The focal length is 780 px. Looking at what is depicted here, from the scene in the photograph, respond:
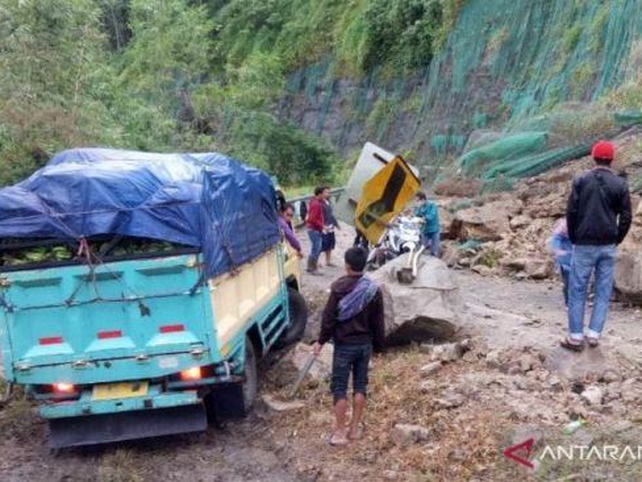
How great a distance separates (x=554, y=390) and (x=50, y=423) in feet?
12.9

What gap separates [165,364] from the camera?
602 centimetres

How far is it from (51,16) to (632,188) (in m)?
12.2

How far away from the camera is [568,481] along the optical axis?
472cm

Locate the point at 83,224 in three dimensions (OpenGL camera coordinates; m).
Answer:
(-1.78, 0.12, -5.95)

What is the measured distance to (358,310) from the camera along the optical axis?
582 cm

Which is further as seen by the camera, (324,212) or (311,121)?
(311,121)

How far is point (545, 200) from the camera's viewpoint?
556 inches

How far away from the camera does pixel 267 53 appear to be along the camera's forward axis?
4040 centimetres

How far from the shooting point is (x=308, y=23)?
3953 cm

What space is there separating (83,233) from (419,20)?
2792cm

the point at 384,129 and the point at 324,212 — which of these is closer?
the point at 324,212

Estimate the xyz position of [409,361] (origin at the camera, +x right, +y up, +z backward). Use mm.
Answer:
(838, -1135, -7358)

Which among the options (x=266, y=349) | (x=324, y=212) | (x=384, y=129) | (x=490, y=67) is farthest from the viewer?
(x=384, y=129)

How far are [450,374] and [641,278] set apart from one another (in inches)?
152

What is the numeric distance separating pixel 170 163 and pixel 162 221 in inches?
33.7

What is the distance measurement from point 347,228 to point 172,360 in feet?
49.9

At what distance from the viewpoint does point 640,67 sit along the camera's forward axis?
15720 millimetres

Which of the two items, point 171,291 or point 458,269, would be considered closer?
point 171,291

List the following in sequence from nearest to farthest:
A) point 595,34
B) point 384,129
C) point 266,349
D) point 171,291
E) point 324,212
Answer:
point 171,291, point 266,349, point 324,212, point 595,34, point 384,129

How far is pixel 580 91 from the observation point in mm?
19857

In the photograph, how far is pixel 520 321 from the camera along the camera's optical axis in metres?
8.65

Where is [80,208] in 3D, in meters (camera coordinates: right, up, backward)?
(-1.81, 0.24, -5.98)
